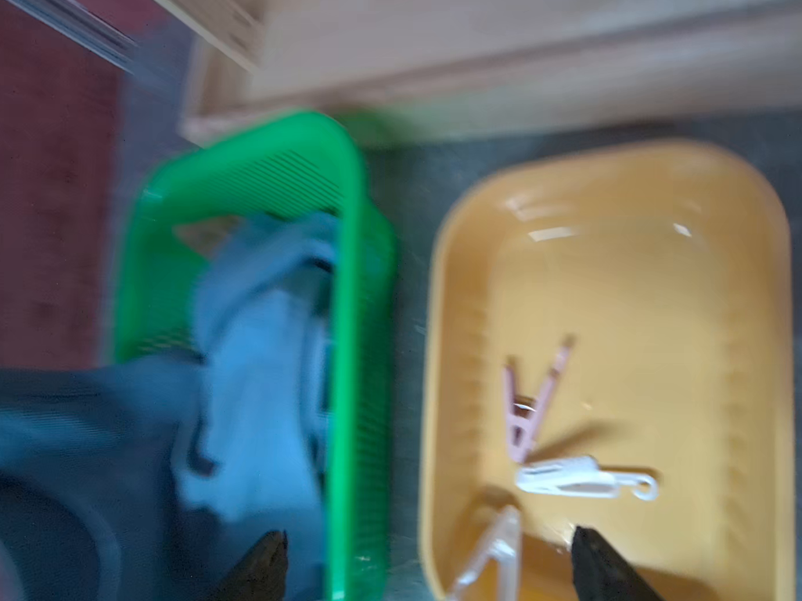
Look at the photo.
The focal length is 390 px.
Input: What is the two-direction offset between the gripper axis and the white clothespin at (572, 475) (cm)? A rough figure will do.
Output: You'd move 9 centimetres right and 9 centimetres down.
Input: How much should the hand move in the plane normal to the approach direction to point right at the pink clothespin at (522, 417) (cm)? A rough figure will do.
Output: It's 6 centimetres right and 7 centimetres down in the gripper's frame.
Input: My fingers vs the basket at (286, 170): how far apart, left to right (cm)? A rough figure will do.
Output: Approximately 11 centimetres left.
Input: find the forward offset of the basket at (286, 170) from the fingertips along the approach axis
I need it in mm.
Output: Approximately 261 millimetres.
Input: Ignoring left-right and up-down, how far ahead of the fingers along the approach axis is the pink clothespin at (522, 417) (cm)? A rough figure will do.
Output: The pink clothespin at (522, 417) is 14 centimetres ahead.
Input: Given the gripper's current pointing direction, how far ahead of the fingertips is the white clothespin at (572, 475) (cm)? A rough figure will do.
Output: Something like 12 centimetres.
